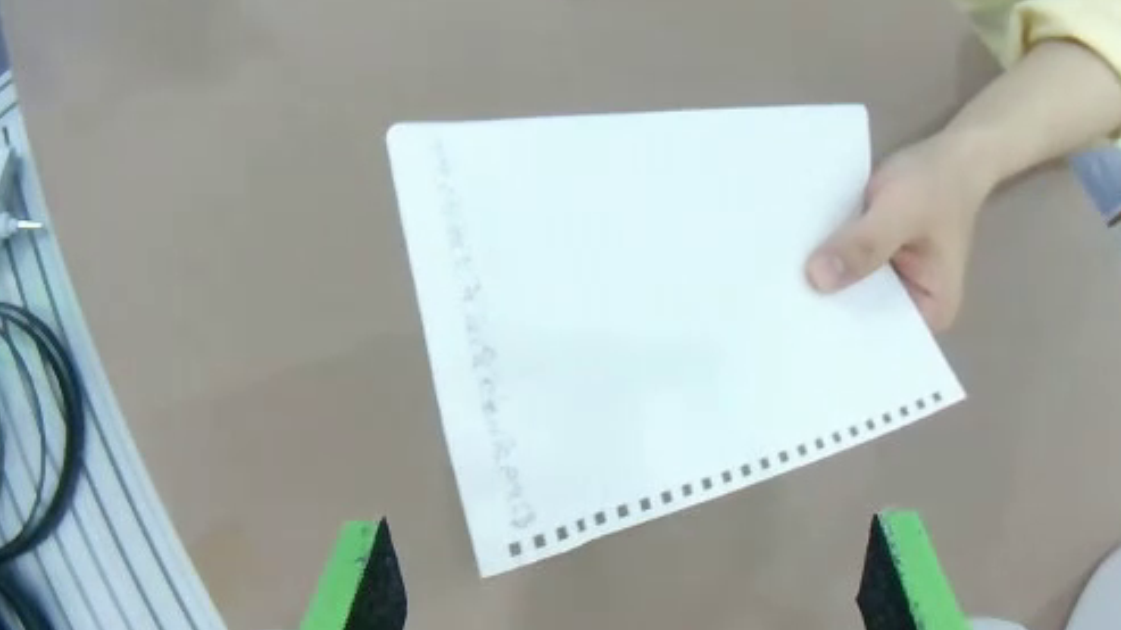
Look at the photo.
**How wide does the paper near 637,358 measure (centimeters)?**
25.3 centimeters.

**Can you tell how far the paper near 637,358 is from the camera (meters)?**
0.454 meters.

